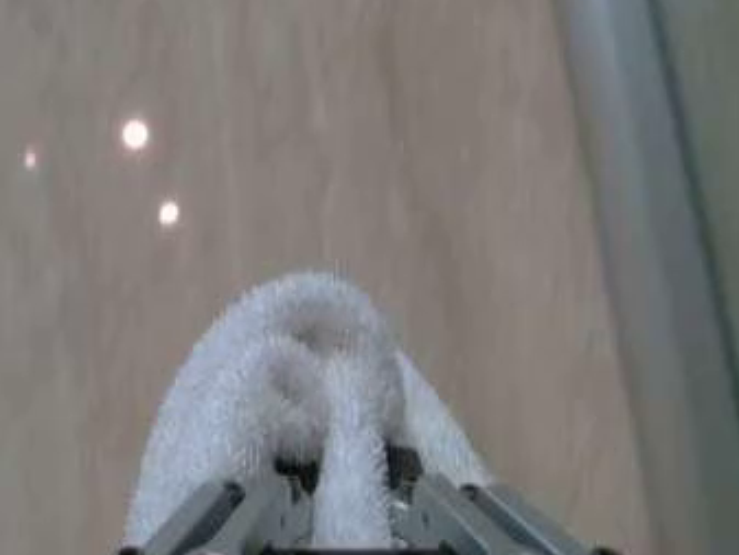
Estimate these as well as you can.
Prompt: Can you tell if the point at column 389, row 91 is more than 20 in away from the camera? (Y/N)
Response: N

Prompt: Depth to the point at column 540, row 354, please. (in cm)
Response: 36.4 cm

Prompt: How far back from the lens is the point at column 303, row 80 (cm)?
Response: 36.8 cm

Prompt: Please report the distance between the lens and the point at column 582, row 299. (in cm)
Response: 37.2 cm

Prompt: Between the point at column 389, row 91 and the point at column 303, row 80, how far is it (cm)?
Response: 4.5 cm

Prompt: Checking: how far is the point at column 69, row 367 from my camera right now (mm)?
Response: 332 mm

